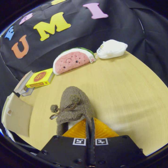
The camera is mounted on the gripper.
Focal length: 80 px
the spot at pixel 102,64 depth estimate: 0.442 m
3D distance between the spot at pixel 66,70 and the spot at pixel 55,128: 0.415 m
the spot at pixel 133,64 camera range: 0.338 m
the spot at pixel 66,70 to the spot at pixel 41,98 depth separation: 0.099 m
